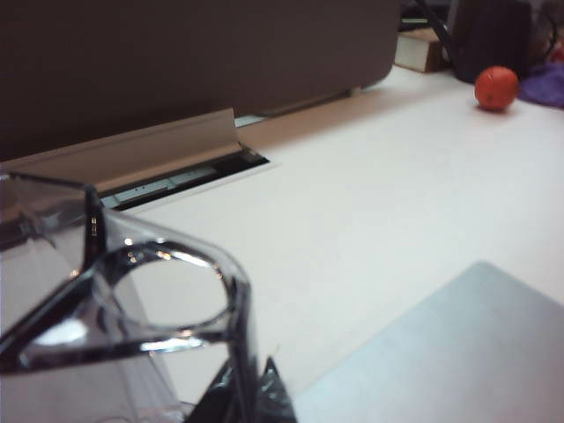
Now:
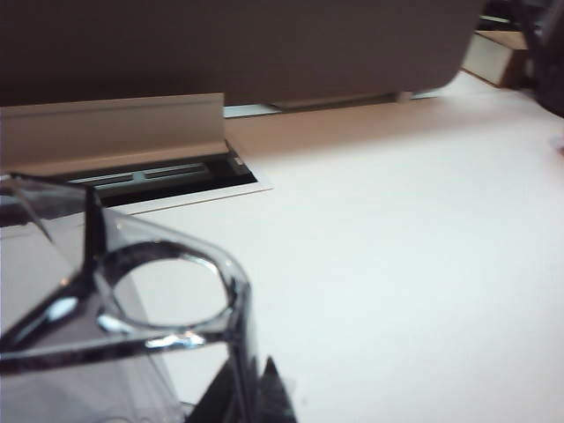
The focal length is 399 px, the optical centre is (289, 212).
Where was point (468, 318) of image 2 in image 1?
[425, 207]
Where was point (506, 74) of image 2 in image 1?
[428, 62]
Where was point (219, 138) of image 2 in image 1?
[234, 141]
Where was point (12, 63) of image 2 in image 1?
[95, 109]
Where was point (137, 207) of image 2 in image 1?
[200, 188]
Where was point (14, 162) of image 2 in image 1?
[106, 177]
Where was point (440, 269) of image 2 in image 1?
[403, 187]
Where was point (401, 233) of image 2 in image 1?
[375, 173]
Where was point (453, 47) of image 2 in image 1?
[383, 48]
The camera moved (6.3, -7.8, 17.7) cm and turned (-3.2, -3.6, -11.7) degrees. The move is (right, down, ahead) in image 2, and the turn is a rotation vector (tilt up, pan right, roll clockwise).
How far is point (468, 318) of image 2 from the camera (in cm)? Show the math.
Match in image 1: (425, 207)
Lens distortion: small
Without the rotation = (425, 207) rotated by (3.2, 3.6, 11.7) degrees = (454, 215)
Disparity in y = 215 - 318 = -103 px
Pixels from centre = 215 - 212 = 3 px
Depth = (focal length * move down - pixels from centre * move ahead) / disparity = (399 * (-7.8) - 3 * 17.7) / (-103) = (-3112.2 - 53.1) / (-103) = -3165.3 / (-103) = 30.7 cm
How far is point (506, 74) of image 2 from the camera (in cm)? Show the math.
Match in image 1: (428, 62)
Lens distortion: small
Without the rotation = (428, 62) rotated by (3.2, 3.6, 11.7) degrees = (492, 67)
Disparity in x = 492 - 506 = -14 px
Pixels from centre = 492 - 289 = 203 px
Depth = (focal length * move right - pixels from centre * move ahead) / disparity = (399 * 6.3 - 203 * 17.7) / (-14) = (2513.7 - 3593.1) / (-14) = -1079.4 / (-14) = 77.1 cm
